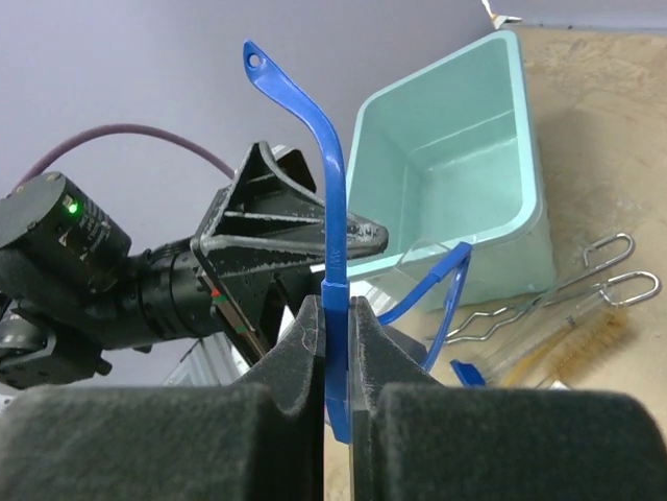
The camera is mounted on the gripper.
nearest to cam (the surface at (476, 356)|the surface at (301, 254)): The surface at (301, 254)
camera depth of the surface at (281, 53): 666 millimeters
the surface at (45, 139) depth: 580 millimeters
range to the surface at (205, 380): 749 millimeters
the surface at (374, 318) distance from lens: 118 millimeters
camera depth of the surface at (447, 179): 643 millimeters
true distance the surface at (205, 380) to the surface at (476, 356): 465 millimeters
